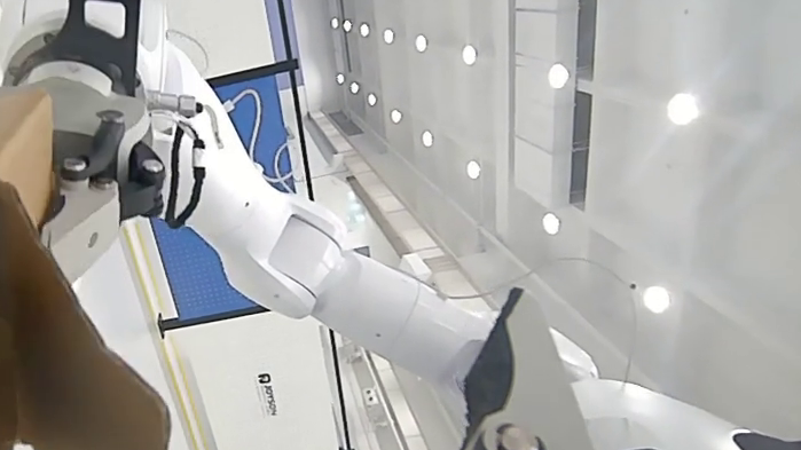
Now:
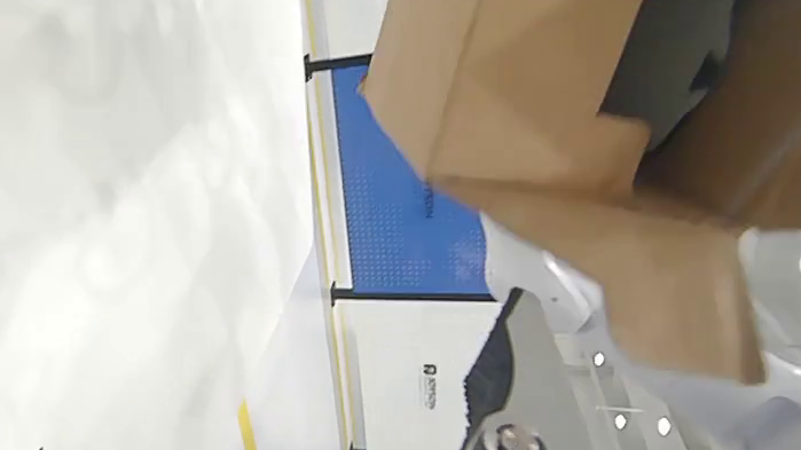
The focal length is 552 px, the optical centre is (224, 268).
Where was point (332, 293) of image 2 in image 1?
[160, 325]
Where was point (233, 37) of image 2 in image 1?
out of view
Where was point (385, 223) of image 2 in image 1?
[196, 249]
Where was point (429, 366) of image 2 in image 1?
[263, 376]
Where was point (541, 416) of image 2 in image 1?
on the gripper
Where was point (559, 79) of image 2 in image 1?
out of view
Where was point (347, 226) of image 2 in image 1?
[161, 257]
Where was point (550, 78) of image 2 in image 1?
out of view
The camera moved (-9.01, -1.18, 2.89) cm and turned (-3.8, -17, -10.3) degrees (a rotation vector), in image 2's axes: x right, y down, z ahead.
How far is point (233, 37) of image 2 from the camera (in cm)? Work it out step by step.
In image 1: out of view, so can't triangulate
Depth by eye: about 44.5 cm
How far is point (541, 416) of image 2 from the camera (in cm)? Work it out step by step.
In image 1: it moves with the camera, so can't triangulate
Depth by eye: about 9.2 cm
